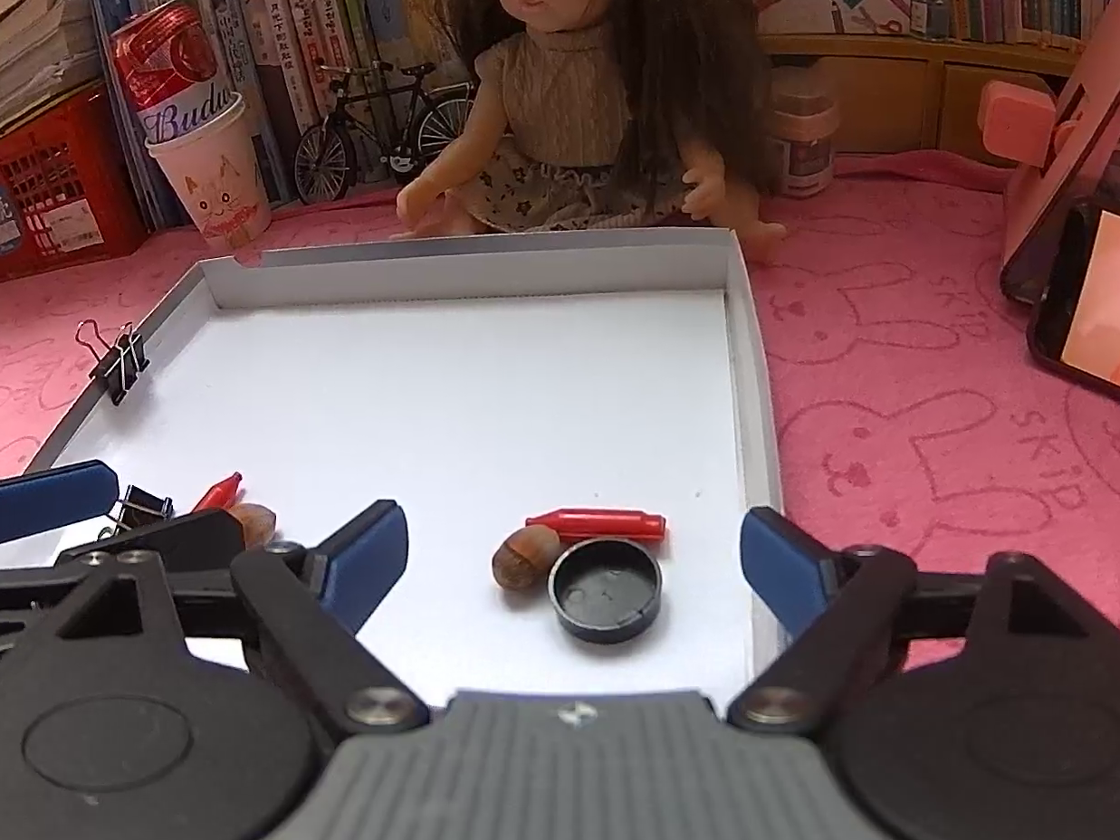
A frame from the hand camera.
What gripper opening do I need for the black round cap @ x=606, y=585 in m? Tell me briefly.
0.035 metres wide.

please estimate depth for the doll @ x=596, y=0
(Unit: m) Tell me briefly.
Maybe 0.311 metres.

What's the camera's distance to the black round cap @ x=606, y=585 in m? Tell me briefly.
Estimated at 0.202 metres.

